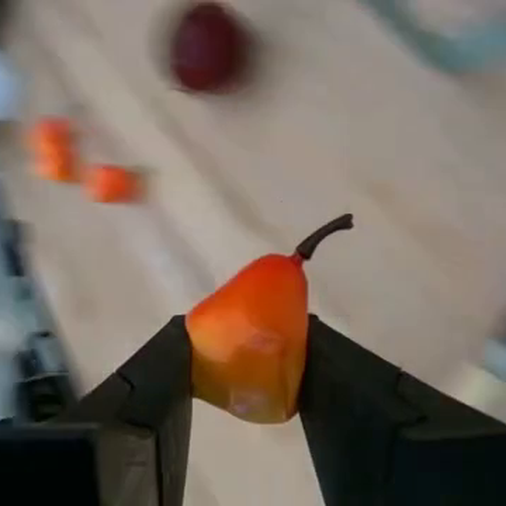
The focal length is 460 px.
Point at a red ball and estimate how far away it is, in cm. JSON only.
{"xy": [210, 42], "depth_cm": 22.8}
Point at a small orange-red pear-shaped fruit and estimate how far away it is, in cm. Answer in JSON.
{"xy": [246, 323], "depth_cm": 9.1}
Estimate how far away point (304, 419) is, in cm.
9.2
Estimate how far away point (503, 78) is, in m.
0.162
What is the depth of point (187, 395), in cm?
8.3
